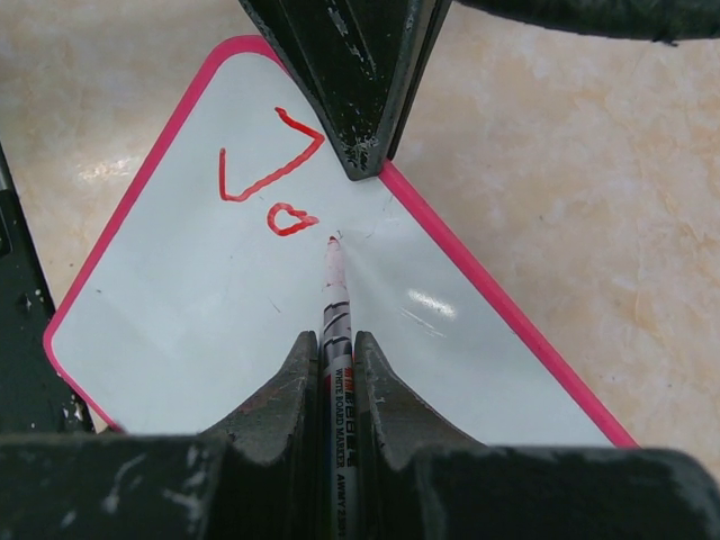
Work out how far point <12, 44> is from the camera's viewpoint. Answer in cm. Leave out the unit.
37.6

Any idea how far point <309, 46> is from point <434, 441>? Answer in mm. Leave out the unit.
129

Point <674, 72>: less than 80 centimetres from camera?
yes

